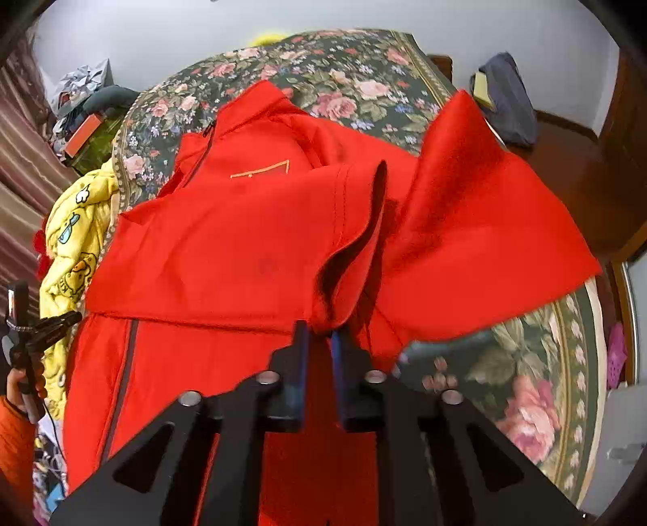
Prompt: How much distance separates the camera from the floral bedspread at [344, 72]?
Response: The floral bedspread at [344, 72] sits about 30.3 cm away.

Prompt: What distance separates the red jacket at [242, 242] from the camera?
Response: Somewhere near 14.9 cm.

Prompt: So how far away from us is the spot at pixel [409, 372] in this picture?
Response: Looks like 11.8 cm.

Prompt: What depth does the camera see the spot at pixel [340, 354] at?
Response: It's about 9.3 cm away.

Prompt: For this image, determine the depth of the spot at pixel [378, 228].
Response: Maybe 12.8 cm.

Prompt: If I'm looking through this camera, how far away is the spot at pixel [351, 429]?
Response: 6.5 cm, roughly.

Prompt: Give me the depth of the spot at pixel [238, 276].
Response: Its depth is about 14.5 cm.

